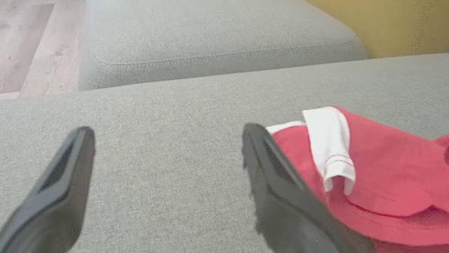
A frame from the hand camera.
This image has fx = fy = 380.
How far is point x=149, y=125 from me, looking through this camera in centimetres? Tell me briefly.
=> Looking through the camera, point x=149, y=125 is about 39 centimetres away.
Determine the additional camera distance of point x=243, y=58 over the garment at x=443, y=196. In centimetres, please. Use a full sentence.
=> Point x=243, y=58 sits deeper in the scene than the garment at x=443, y=196, by 44 centimetres.
Point x=49, y=131 — depth in centimetres? Use a full sentence.
=> From the look of it, point x=49, y=131 is 38 centimetres from the camera.
Find the depth of point x=298, y=76. In centimetres, please. Use a full sentence.
=> The distance from the camera to point x=298, y=76 comes out to 51 centimetres.
How far off is point x=300, y=236 from whoever took this picture in centimetres? Use a full sentence.
=> From the look of it, point x=300, y=236 is 8 centimetres from the camera.
Which sits in front relative to the camera, point x=222, y=59 or point x=14, y=150? Use a full sentence.
=> In the comparison between point x=222, y=59 and point x=14, y=150, the closer to the camera is point x=14, y=150.
